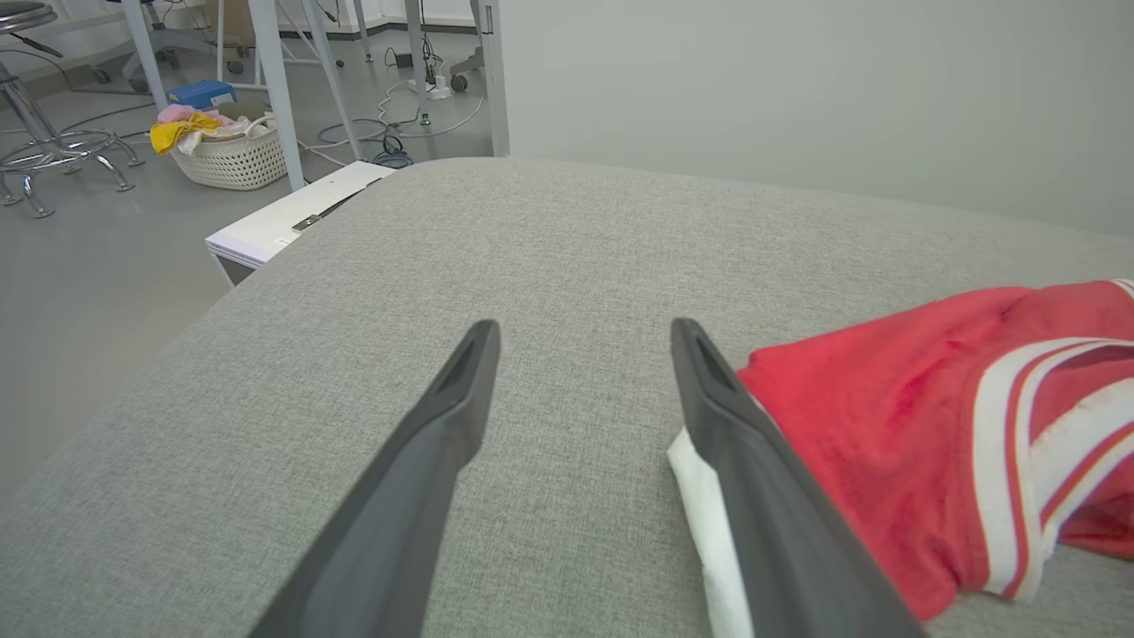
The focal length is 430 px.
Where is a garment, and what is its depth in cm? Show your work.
Position in the image: (951, 408)
Endpoints: (929, 304), (1008, 597)
Span in the image = sqrt((1008 - 929)^2 + (597 - 304)^2) = 303 px
True span: about 12.0 cm
Depth = focal length * true span / span in the image = 430 * 12.0 / 303 = 17.0 cm
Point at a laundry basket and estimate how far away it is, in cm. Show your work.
Position in the image: (234, 162)
Endpoints: (222, 136), (239, 189)
Span in the image = sqrt((239 - 222)^2 + (189 - 136)^2) = 56 px
True span: about 13.0 cm
Depth = focal length * true span / span in the image = 430 * 13.0 / 56 = 99.8 cm
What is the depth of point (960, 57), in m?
0.473
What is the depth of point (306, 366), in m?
0.229
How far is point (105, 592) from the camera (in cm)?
15.4
